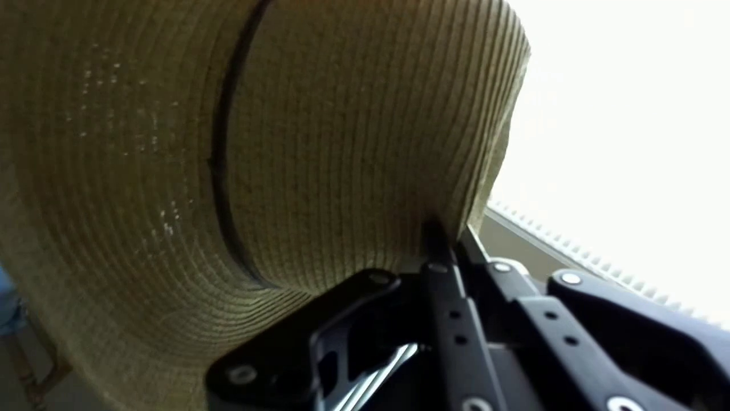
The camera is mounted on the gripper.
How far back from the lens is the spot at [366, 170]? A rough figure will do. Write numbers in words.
one hundred fifty-five millimetres
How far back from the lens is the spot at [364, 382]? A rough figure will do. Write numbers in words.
one hundred fourteen millimetres
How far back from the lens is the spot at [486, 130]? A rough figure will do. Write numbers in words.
one hundred forty-five millimetres
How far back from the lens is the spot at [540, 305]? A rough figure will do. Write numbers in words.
one hundred one millimetres
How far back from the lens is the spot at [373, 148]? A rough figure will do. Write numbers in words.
one hundred fifty-two millimetres
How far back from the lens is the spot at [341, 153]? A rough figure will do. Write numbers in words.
one hundred fifty-four millimetres
